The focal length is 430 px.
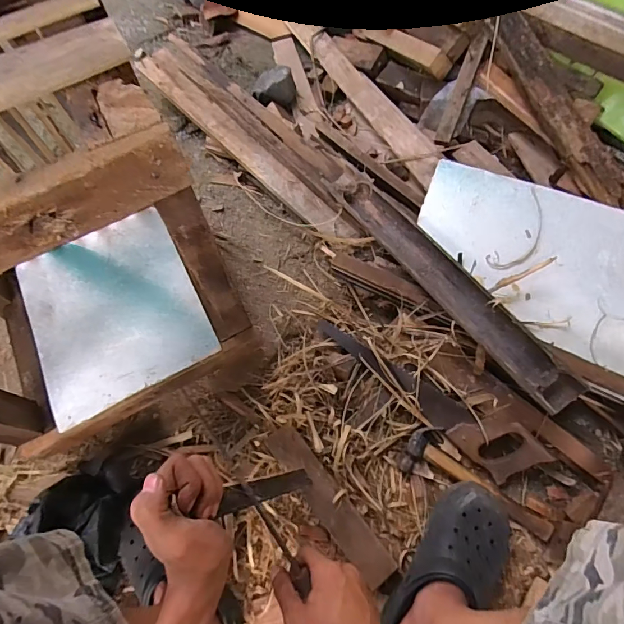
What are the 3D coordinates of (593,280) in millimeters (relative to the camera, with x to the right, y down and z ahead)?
(482, -53, 732)

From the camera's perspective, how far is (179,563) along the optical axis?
30.7cm

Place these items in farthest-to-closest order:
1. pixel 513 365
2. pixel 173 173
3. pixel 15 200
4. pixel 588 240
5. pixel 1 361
pixel 1 361 > pixel 588 240 > pixel 513 365 > pixel 173 173 > pixel 15 200

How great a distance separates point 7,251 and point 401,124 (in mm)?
825

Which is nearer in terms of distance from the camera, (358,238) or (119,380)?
(119,380)

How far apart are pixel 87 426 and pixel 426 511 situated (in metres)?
0.569

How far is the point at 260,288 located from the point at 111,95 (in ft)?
1.810

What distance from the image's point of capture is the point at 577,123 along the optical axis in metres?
0.805

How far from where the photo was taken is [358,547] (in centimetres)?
66.4

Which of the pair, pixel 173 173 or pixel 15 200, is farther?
pixel 173 173

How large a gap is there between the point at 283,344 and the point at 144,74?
2.562 ft

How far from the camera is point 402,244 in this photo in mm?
800

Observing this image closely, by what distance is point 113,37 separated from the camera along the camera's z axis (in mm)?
356

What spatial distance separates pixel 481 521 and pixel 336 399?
0.291 metres

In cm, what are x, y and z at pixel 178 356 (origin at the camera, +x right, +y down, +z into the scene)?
(-22.6, 7.5, 72.2)

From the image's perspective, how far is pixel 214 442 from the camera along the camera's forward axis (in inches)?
30.91

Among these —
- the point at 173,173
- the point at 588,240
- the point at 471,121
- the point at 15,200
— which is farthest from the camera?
the point at 471,121

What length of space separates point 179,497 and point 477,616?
16.09 inches

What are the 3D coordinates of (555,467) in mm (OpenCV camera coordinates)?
(405, 259, 713)

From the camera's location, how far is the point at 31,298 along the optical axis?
0.786 meters

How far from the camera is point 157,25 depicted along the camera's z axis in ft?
4.125

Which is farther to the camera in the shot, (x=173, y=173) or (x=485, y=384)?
(x=485, y=384)

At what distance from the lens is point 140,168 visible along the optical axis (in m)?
0.336
